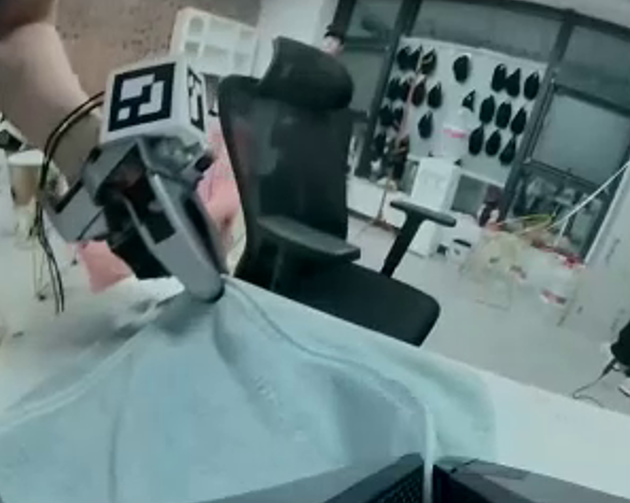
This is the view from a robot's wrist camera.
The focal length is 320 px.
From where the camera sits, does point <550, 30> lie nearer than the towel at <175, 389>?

No

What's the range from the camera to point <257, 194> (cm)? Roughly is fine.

The depth is 92 centimetres.

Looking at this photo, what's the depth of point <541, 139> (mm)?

The camera is 2404 millimetres from point <541, 139>.

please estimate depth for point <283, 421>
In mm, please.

That's 211 millimetres.

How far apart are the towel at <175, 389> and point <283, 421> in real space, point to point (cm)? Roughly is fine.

roughly 8 centimetres

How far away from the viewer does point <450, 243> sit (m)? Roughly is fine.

Somewhere near 2.75 metres.

